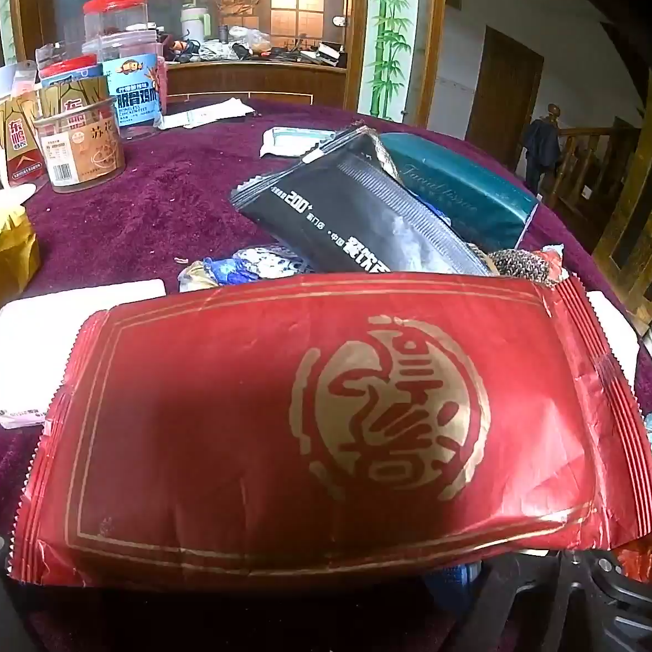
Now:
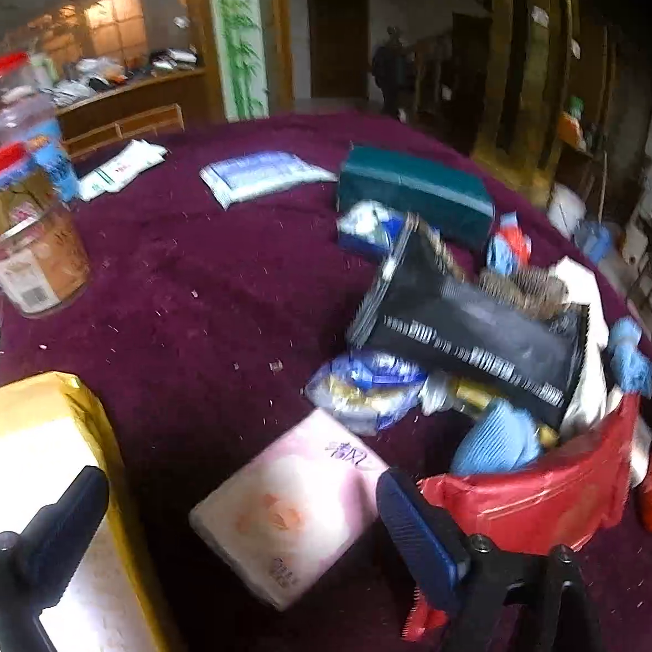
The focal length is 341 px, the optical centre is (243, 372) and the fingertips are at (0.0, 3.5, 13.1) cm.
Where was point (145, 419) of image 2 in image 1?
[63, 268]
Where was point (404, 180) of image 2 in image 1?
[430, 161]
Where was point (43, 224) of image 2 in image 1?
[85, 117]
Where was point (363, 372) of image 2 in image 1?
[229, 266]
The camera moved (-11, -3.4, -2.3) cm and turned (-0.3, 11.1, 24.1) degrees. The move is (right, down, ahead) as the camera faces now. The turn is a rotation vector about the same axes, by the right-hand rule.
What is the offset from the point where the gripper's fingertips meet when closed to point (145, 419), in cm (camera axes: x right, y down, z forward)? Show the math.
Same point in image 1: (63, 268)
Lens distortion: too large to triangulate
Depth ≈ 18.2 cm
Right of the camera ≈ -5.4 cm
Down from the camera ≈ 2.6 cm
Offset = (right, down, depth) - fingertips = (-5.4, 2.6, 18.2) - (0.0, 3.5, 13.1) = (-5.4, -0.9, 5.1) cm
Between the fingers? no
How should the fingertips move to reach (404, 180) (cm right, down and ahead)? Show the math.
Same point in image 1: (430, 161)
Lens distortion: too large to triangulate
Depth ≈ 23.0 cm
Right of the camera ≈ 13.6 cm
Down from the camera ≈ -16.2 cm
Offset = (right, down, depth) - fingertips = (13.6, -16.2, 23.0) - (0.0, 3.5, 13.1) = (13.6, -19.7, 9.9) cm
Between the fingers? no
